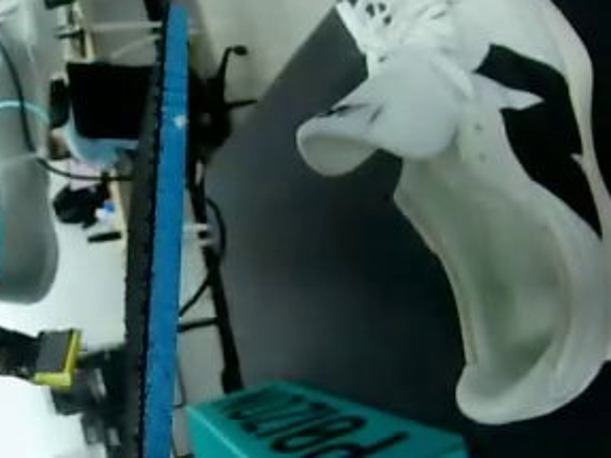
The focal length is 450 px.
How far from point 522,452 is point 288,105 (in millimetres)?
439

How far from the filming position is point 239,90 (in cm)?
246.4

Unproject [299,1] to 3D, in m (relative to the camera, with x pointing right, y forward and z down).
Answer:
(0.041, 1.780, -0.976)

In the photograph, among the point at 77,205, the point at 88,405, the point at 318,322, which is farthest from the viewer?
the point at 77,205

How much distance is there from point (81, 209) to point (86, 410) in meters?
1.34

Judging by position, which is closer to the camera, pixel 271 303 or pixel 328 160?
pixel 328 160

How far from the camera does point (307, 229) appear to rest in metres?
0.55

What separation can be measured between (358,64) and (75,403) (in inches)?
103.32

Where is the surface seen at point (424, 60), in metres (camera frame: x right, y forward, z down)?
(0.064, 0.208, -0.082)

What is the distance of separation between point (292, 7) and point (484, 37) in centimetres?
183.4

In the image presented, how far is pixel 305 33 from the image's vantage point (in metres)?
1.81

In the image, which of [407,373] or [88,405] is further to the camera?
[88,405]

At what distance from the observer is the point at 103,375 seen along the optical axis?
237.8 centimetres

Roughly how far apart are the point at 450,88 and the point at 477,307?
0.360 ft

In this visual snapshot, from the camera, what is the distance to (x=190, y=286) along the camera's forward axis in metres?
3.17

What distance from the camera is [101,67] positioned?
1.87m

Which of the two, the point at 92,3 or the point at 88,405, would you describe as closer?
the point at 88,405

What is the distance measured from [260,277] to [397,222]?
0.35 m

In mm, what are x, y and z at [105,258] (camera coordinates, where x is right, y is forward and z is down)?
(-1370, 2875, 192)

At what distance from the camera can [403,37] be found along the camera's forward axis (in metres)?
0.23

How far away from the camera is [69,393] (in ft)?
7.43

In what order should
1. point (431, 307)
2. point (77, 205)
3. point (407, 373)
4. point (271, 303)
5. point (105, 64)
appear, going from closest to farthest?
point (431, 307) → point (407, 373) → point (271, 303) → point (105, 64) → point (77, 205)

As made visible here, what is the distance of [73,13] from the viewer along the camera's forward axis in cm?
277.2
